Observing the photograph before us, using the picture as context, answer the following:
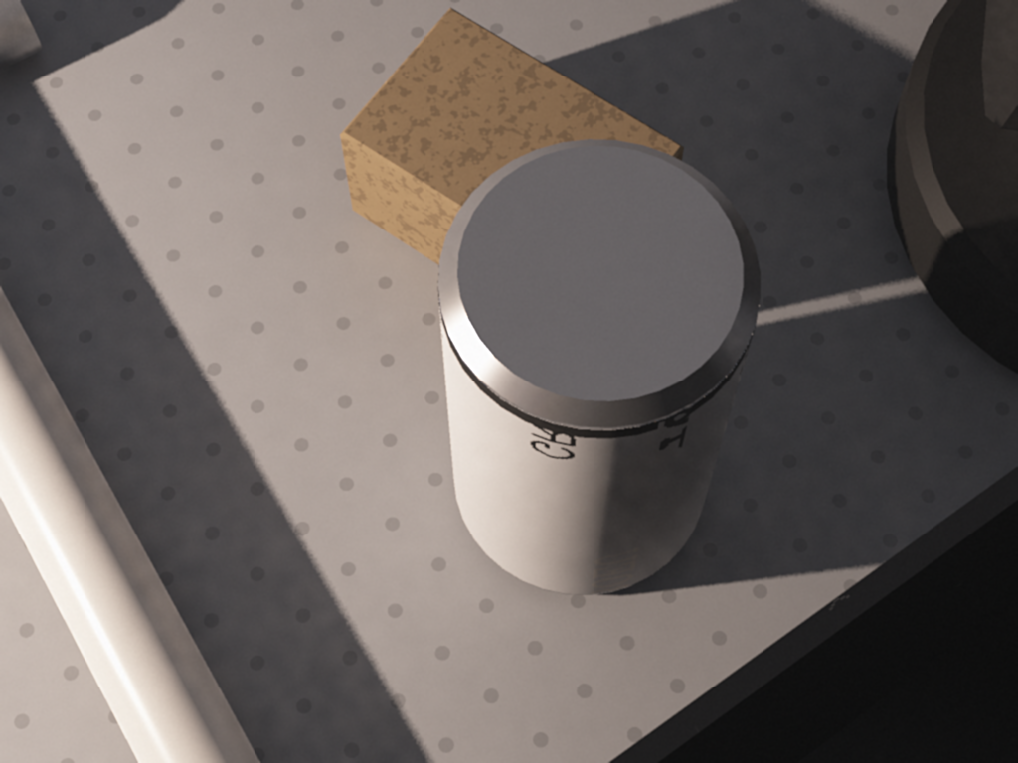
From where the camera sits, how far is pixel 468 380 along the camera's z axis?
36.8 centimetres

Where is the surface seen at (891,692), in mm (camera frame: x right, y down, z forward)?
(96, 78, 451)

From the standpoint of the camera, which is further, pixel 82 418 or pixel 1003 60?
pixel 82 418

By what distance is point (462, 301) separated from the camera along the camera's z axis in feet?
1.188

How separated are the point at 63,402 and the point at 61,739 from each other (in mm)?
87

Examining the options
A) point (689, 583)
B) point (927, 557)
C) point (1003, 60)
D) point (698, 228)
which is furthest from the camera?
point (689, 583)

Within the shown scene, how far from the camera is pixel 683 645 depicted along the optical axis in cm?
45.9

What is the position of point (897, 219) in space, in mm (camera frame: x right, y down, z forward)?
(107, -45, 499)

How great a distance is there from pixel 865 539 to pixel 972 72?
0.426 ft

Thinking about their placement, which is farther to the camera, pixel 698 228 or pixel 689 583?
pixel 689 583

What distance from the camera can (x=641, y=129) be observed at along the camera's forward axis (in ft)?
1.544

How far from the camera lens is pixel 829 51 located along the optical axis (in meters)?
0.530

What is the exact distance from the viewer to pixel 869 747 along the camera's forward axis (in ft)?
1.461

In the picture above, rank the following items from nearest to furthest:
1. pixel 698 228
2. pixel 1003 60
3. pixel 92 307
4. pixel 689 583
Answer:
pixel 698 228, pixel 1003 60, pixel 689 583, pixel 92 307

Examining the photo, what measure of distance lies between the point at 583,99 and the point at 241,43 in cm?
11.7

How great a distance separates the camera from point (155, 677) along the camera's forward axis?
430 mm

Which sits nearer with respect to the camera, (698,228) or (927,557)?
(927,557)

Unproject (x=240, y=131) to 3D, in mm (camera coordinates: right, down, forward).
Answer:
(-78, -72, 520)

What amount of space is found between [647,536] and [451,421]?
0.055 metres

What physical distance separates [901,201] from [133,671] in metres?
0.238

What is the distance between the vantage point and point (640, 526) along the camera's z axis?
0.417 m

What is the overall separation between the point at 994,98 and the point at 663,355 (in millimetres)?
121

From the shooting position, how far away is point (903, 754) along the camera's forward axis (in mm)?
445
